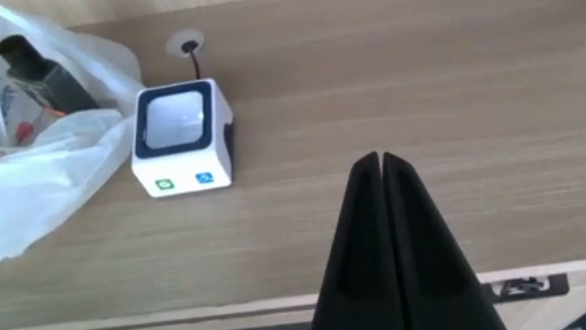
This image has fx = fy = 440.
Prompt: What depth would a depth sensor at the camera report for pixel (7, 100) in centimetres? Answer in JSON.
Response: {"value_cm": 58.4}

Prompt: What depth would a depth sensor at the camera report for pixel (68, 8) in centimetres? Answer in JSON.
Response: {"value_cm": 68.4}

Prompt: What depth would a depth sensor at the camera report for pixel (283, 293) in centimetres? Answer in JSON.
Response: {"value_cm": 41.2}

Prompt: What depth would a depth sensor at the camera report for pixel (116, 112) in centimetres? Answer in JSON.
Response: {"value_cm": 51.4}

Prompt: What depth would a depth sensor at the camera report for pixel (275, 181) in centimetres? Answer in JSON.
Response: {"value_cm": 47.8}

